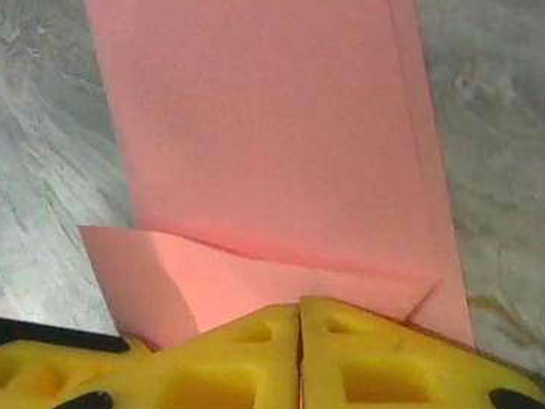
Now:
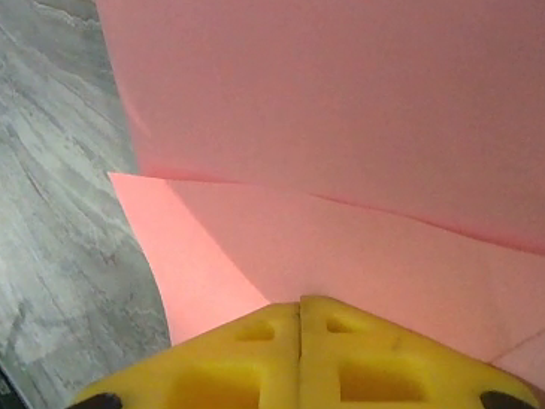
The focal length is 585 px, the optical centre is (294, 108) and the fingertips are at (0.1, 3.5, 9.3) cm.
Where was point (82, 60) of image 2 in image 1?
[101, 120]
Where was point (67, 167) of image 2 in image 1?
[92, 213]
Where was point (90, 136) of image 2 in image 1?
[109, 185]
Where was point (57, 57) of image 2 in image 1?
[81, 118]
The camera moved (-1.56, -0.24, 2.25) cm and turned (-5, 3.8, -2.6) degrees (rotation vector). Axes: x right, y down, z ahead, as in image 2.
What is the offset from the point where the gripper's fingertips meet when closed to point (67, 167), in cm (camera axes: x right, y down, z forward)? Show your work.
Same point in image 1: (92, 213)
Lens distortion: small
With the camera's turn undone = (92, 213) rotated by (5, -3.8, 2.6) degrees = (47, 153)
Shift in x = 47 - 67 = -20 px
Pixels from centre = 47 - 294 = -247 px
Depth = (focal length × move right - pixels from centre × move ahead) / shift = (585 × (-1.56) - (-247) × 2.25) / (-20) = (-912.6 - (-555.75)) / (-20) = -356.85 / (-20) = 17.8 cm
Right of the camera = (x - centre x) × depth / focal length = (67 - 294) × 17.8 / 585 = -6.9 cm
Down from the camera = (y - centre y) × depth / focal length = (167 - 108) × 17.8 / 585 = 1.8 cm
From the fingertips = (right, down, depth) - fingertips = (-6.9, 1.8, 17.8) - (0.1, 3.5, 9.3) = (-7.0, -1.7, 8.5) cm
Would the fingertips close on that exact spot? no
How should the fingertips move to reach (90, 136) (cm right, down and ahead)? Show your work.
Same point in image 1: (109, 185)
Lens distortion: small
With the camera's turn undone = (109, 185) rotated by (5, -3.8, 2.6) degrees = (65, 125)
Shift in x = 65 - 90 = -25 px
Pixels from centre = 65 - 294 = -229 px
Depth = (focal length × move right - pixels from centre × move ahead) / shift = (585 × (-1.56) - (-229) × 2.25) / (-25) = (-912.6 - (-515.25)) / (-25) = -397.35 / (-25) = 15.9 cm
Right of the camera = (x - centre x) × depth / focal length = (90 - 294) × 15.9 / 585 = -5.5 cm
Down from the camera = (y - centre y) × depth / focal length = (136 - 108) × 15.9 / 585 = 0.8 cm
From the fingertips = (right, down, depth) - fingertips = (-5.5, 0.8, 15.9) - (0.1, 3.5, 9.3) = (-5.6, -2.7, 6.6) cm
Would the fingertips close on that exact spot? no
